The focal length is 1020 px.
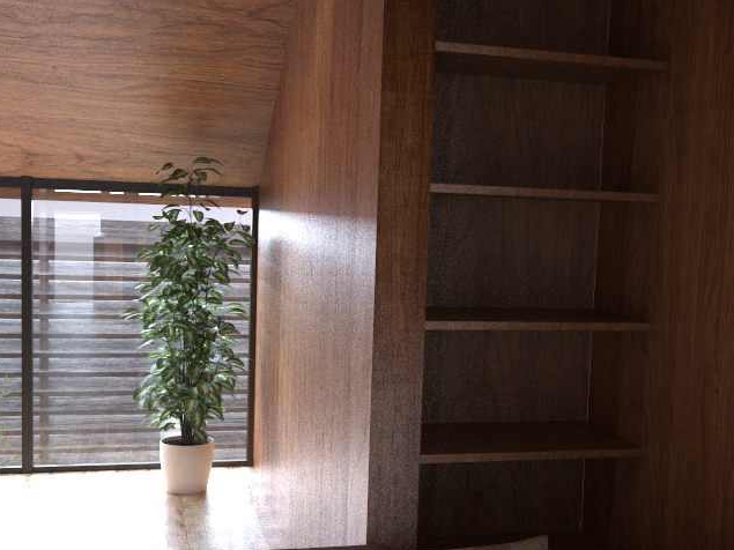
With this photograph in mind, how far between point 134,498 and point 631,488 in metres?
2.86

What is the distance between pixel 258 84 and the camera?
4.89 m

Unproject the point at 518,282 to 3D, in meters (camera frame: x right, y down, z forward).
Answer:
(0.49, 0.02, 3.32)

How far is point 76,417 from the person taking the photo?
560cm

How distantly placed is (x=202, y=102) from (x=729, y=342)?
312 cm

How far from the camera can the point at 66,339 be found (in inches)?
219

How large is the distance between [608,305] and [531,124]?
64cm

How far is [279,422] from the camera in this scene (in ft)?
15.4

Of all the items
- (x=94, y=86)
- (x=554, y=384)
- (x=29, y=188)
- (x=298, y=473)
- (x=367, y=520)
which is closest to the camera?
(x=367, y=520)

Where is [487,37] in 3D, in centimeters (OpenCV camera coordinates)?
(38, -75, 324)

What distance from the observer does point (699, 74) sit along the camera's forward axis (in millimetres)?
2746

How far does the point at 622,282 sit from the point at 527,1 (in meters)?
0.94

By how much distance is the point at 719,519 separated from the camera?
2.58 meters

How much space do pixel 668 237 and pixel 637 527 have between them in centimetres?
88

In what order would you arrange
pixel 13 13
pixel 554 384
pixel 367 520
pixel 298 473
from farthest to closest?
pixel 13 13
pixel 298 473
pixel 554 384
pixel 367 520

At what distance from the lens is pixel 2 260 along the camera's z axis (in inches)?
215

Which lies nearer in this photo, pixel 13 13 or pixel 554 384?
pixel 554 384

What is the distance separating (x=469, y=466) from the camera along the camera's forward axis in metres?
3.32

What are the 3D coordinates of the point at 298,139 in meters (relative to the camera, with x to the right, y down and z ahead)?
(-0.27, -0.55, 4.23)

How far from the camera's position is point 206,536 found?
453cm

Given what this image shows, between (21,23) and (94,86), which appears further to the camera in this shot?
(94,86)

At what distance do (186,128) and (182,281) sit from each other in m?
0.75

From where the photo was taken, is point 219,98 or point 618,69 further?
point 219,98
